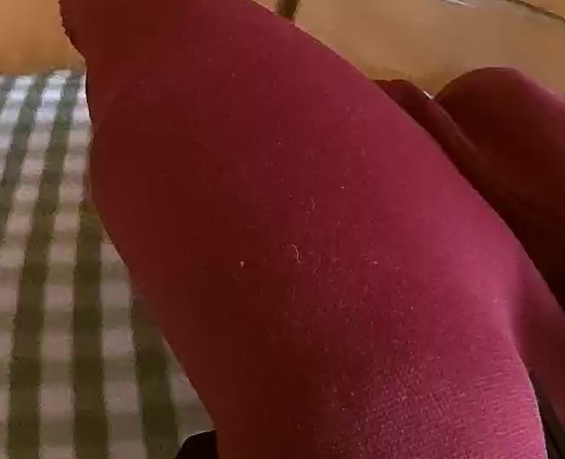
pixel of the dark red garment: <336, 283>
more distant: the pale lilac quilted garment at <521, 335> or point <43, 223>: No pale lilac quilted garment in view.
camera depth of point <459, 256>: 9.5 centimetres.
